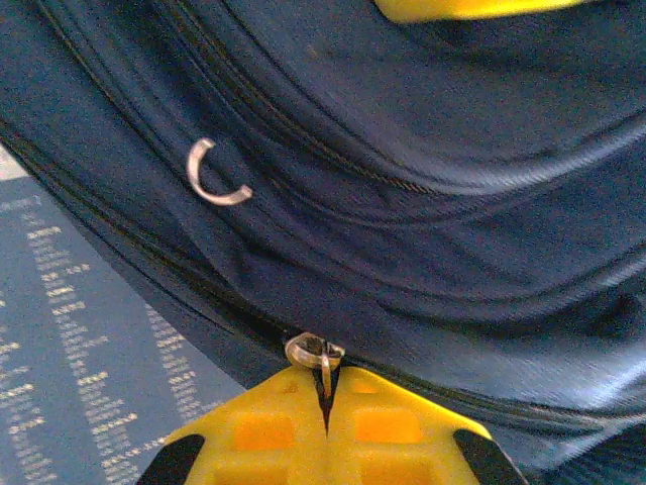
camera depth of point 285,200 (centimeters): 10
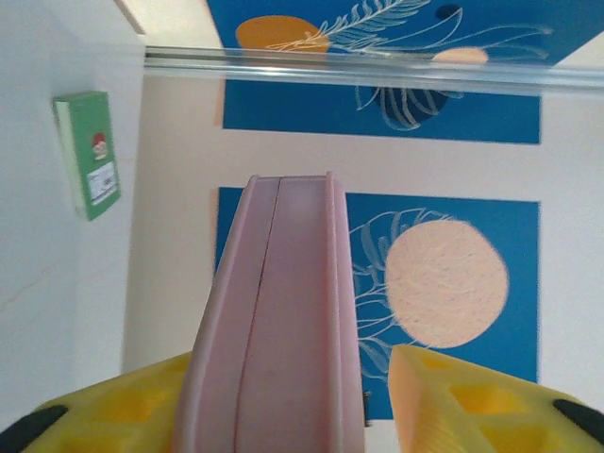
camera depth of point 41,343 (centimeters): 40
